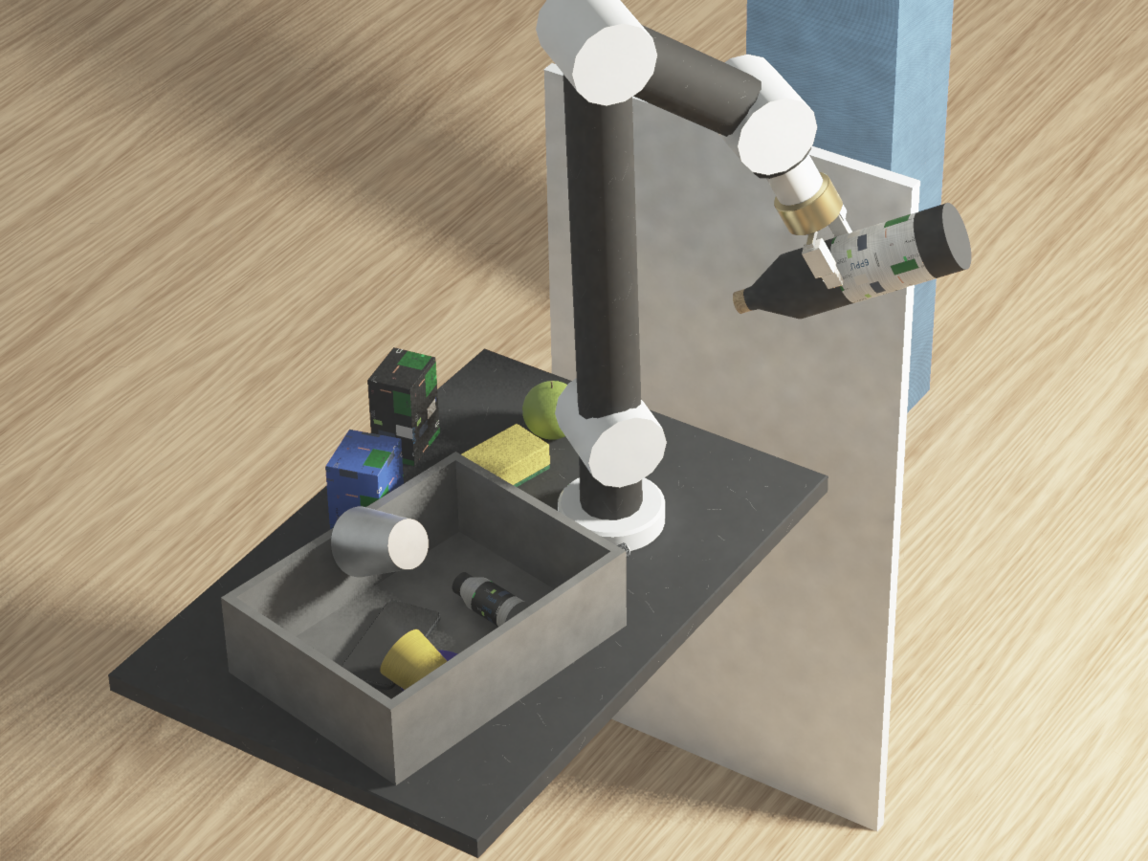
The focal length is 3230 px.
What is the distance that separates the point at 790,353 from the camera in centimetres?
447.4

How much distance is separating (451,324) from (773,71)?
205.7cm

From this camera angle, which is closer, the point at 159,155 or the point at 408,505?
the point at 408,505

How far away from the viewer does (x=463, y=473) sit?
4138mm

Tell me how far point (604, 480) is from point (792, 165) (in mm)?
467

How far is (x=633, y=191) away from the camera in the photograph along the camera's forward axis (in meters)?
3.901

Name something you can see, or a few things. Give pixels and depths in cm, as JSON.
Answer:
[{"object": "phone", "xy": [385, 638], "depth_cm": 401.9}, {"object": "box", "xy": [406, 402], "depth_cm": 426.5}]

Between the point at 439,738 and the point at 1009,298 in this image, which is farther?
the point at 1009,298

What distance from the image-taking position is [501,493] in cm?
409.7

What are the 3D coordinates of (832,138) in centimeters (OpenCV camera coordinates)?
(42.9, -48.5, 535.4)

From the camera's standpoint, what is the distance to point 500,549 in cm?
415.7

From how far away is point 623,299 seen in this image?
3968 millimetres

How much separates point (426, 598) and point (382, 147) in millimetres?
2519

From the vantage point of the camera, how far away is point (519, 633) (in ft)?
12.753

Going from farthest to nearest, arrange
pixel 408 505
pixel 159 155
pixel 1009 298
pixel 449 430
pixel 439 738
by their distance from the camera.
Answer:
pixel 159 155
pixel 1009 298
pixel 449 430
pixel 408 505
pixel 439 738

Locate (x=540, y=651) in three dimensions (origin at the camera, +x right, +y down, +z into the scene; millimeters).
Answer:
(-41, 270, 3936)

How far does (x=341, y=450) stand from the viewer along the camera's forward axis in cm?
409.8

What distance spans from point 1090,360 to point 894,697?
1.010 metres
